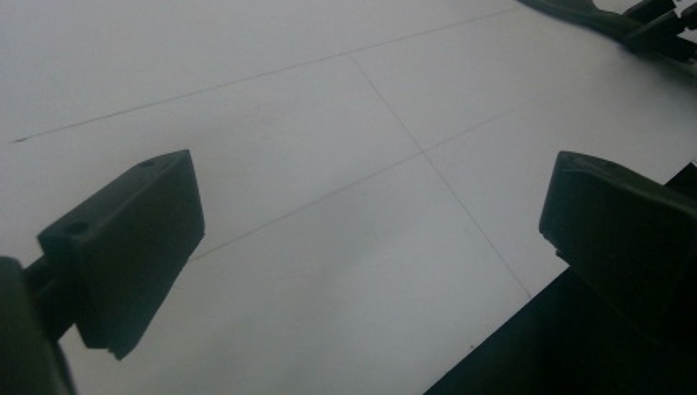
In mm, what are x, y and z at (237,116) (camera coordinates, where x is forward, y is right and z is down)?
(209, -65, -48)

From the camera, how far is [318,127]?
22.0 cm

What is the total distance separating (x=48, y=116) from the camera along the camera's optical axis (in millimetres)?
180

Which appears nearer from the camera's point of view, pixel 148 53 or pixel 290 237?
pixel 290 237

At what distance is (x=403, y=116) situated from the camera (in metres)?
0.24

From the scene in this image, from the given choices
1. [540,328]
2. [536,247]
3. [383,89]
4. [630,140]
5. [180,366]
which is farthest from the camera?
[630,140]

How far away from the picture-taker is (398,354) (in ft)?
0.56

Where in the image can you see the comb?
(574,9)

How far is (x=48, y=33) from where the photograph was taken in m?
0.20

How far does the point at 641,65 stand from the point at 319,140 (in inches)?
13.83

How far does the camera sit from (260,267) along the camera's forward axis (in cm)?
17.3

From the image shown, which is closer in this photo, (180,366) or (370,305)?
(180,366)

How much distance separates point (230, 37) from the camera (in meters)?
0.24

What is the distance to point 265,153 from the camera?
20.3 centimetres

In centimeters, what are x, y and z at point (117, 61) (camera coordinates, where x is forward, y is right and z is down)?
(20.4, -13.4, -7.9)

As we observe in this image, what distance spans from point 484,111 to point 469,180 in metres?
0.07

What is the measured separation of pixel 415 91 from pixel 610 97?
19.3cm

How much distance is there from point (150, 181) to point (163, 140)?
135 mm
